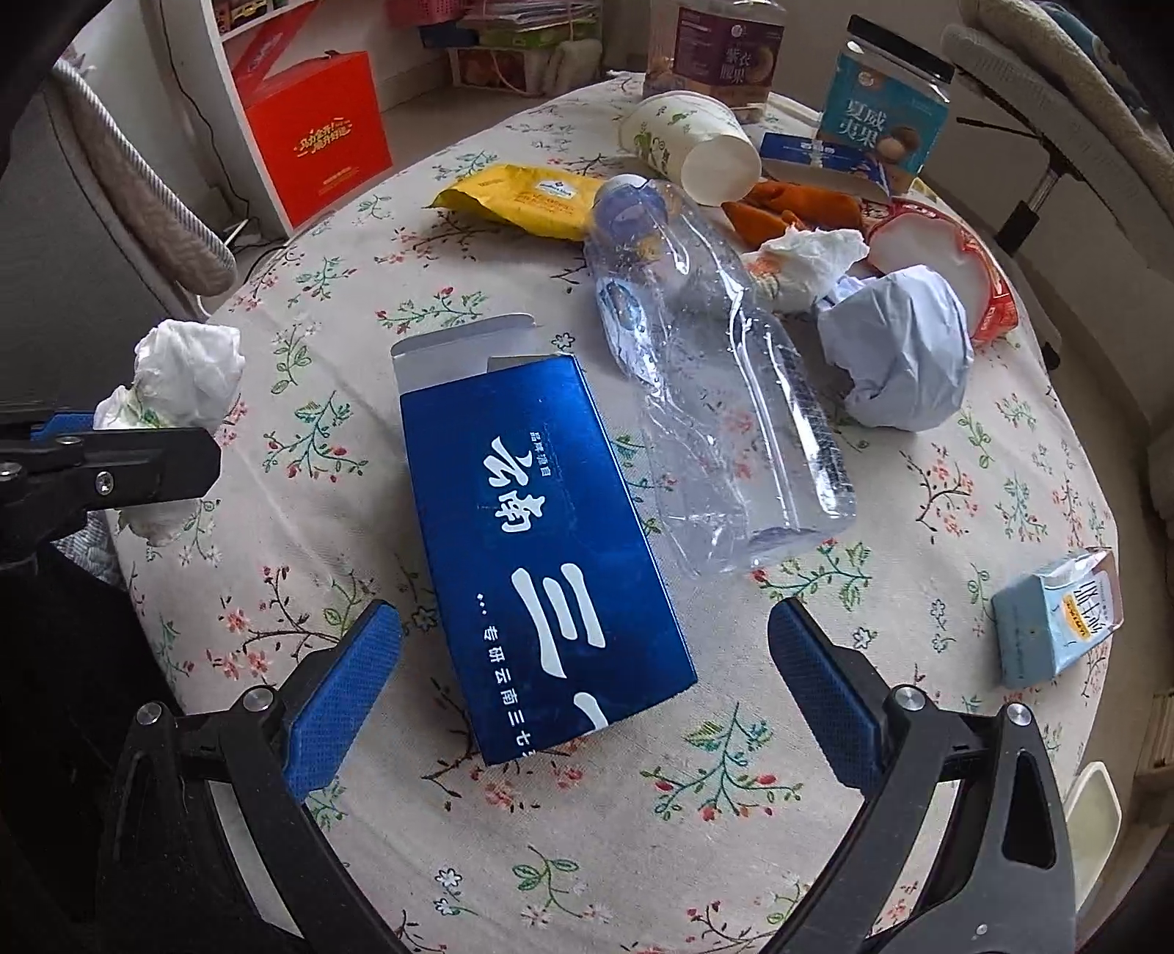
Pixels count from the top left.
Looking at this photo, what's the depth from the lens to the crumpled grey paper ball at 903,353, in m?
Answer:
0.133m
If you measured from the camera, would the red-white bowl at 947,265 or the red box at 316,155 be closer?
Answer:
The red-white bowl
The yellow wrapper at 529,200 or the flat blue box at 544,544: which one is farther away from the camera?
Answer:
The yellow wrapper
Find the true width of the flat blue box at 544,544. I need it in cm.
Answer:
5.5cm
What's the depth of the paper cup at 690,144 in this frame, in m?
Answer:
0.195m
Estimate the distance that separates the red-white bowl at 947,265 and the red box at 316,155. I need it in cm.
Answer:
92.0cm
